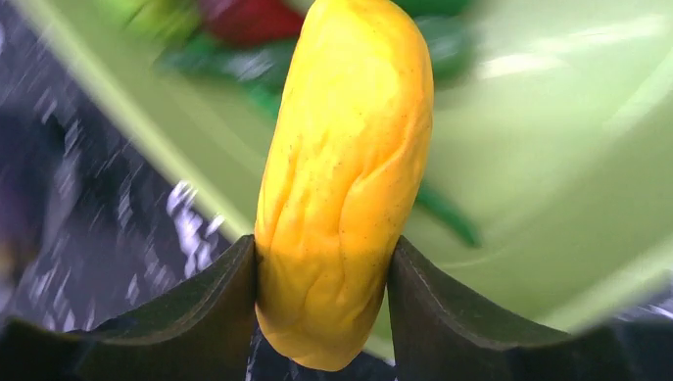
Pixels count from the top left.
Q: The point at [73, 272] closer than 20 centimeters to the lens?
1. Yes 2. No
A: 2
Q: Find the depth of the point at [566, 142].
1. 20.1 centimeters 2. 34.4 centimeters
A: 1
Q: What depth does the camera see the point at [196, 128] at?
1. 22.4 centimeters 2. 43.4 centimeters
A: 1
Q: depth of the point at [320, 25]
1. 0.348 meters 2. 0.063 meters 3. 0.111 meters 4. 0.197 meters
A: 3
